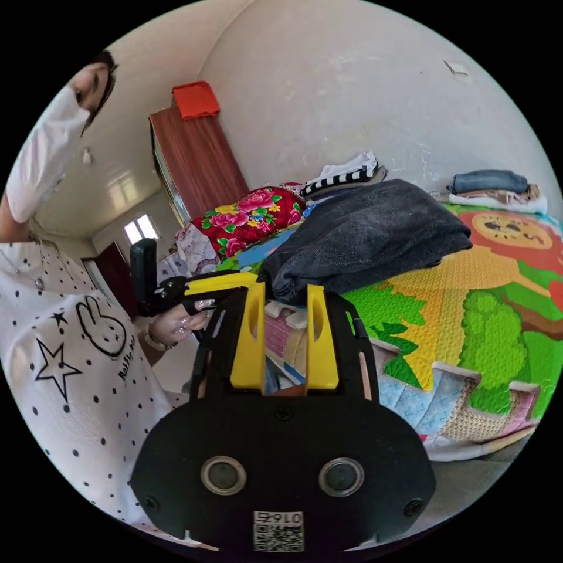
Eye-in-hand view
(1) closer to camera: pixel (x=307, y=141) or pixel (x=277, y=176)?
Solution: Pixel (x=307, y=141)
(2) Give the depth of pixel (x=342, y=178) relative to the camera. Answer in inches.
Solution: Approximately 24.1 inches
(3) How far away does pixel (x=259, y=173) sit from the point where this was shot? Answer in inches.
Solution: Approximately 51.9 inches
(4) If you measured from the camera, would pixel (x=216, y=173) or pixel (x=338, y=322) be closer?
Solution: Pixel (x=338, y=322)
(5) What's the camera depth reading for pixel (x=274, y=352)? Answer in inches.
Solution: Approximately 9.9 inches
(6) What is the Euclidean distance between pixel (x=259, y=173) and pixel (x=342, y=178)? Answer in inches.
Solution: Approximately 40.6 inches
(7) How far off is pixel (x=277, y=176) from pixel (x=338, y=322)? Answer in inches.
Solution: Approximately 58.0 inches
